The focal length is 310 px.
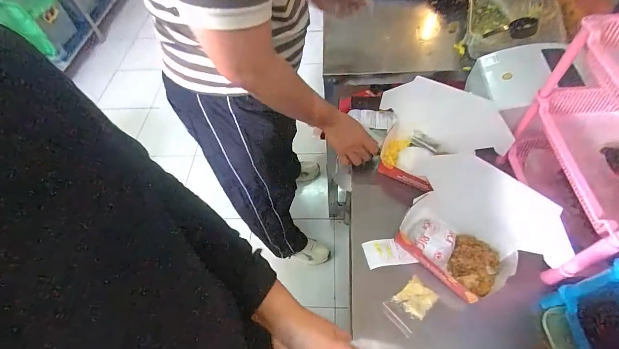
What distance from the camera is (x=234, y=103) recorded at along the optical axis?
706 millimetres

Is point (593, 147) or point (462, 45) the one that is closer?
point (593, 147)

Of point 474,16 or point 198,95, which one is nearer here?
point 198,95

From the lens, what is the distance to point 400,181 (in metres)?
0.694

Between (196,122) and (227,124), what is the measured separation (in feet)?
0.265

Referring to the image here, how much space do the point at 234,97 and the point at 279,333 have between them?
1.642 feet

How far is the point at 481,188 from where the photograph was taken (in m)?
0.561

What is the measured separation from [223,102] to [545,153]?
2.278ft

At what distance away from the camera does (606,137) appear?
0.538 m

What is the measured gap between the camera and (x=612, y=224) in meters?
0.433

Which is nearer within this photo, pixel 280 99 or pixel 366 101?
pixel 280 99

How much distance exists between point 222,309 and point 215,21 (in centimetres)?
47.7

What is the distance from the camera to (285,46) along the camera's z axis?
2.196 feet

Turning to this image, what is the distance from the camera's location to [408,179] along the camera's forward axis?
67.8 centimetres

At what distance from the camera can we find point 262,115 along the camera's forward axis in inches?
29.67

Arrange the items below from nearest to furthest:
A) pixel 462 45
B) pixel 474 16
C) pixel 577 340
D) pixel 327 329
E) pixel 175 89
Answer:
pixel 327 329, pixel 577 340, pixel 175 89, pixel 462 45, pixel 474 16

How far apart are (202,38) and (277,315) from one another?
43.3cm

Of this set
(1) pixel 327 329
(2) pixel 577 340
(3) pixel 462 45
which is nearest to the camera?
(1) pixel 327 329

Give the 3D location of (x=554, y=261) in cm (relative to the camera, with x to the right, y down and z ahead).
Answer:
(41.2, 14.6, 51.6)

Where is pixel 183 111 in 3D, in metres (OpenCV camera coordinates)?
(-0.304, -0.152, 0.742)

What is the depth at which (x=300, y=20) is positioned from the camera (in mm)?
638

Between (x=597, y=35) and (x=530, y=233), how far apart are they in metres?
0.319

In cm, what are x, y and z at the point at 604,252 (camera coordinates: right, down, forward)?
(42.7, 11.3, 44.5)
